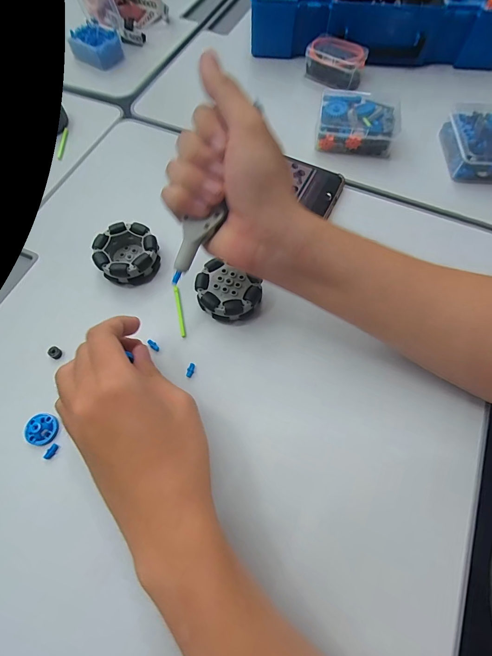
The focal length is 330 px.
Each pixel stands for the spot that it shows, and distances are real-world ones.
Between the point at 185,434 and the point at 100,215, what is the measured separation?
0.477m

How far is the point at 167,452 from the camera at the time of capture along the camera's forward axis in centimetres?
20.4

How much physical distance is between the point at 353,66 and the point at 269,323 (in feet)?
1.249

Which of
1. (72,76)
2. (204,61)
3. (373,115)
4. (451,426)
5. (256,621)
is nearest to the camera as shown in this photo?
(256,621)

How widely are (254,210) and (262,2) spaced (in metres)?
0.412

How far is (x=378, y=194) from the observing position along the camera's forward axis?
38.3cm

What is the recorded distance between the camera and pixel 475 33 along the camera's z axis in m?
0.449

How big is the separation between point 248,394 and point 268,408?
0.021 meters

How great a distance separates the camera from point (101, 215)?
56.1cm

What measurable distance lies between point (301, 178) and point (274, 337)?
0.651 ft

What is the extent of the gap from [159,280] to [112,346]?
128mm

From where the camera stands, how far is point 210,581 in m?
0.177

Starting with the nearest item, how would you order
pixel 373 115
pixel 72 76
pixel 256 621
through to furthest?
pixel 256 621 → pixel 373 115 → pixel 72 76

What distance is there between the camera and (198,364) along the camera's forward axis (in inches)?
11.74

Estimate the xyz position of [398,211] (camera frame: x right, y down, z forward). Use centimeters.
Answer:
(17.6, -13.5, 38.5)

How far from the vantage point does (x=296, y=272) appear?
24.0 cm

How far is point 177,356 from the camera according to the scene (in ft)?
0.987

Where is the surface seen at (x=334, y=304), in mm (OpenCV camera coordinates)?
(68, -18, 253)

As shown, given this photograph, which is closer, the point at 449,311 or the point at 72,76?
the point at 449,311

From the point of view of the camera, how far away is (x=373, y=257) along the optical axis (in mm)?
240

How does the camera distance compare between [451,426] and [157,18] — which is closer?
[451,426]

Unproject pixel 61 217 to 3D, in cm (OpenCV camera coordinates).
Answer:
(-30.1, -18.0, 54.1)
